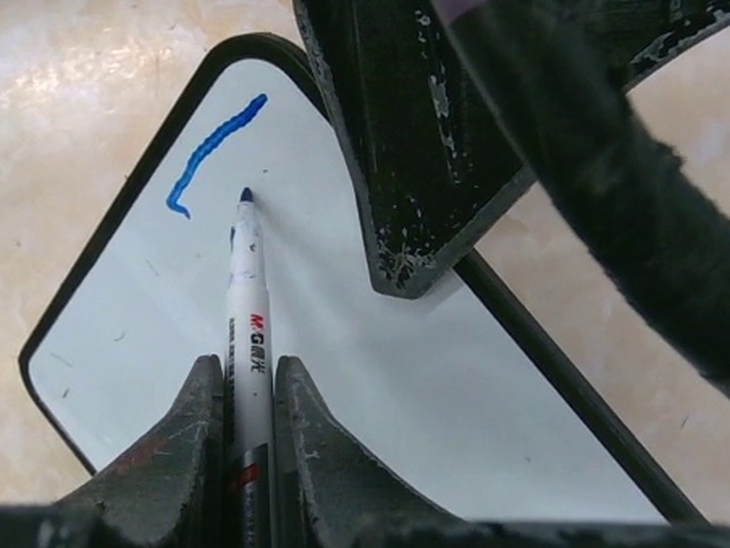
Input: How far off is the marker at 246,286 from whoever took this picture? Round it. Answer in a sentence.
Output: Looking through the camera, the marker at 246,286 is about 15 cm away.
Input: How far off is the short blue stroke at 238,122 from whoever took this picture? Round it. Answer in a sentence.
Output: Looking through the camera, the short blue stroke at 238,122 is about 18 cm away.
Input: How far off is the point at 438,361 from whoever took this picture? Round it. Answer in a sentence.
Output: Looking through the camera, the point at 438,361 is about 18 cm away.
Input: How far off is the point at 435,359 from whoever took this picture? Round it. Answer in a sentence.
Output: Looking through the camera, the point at 435,359 is about 18 cm away.
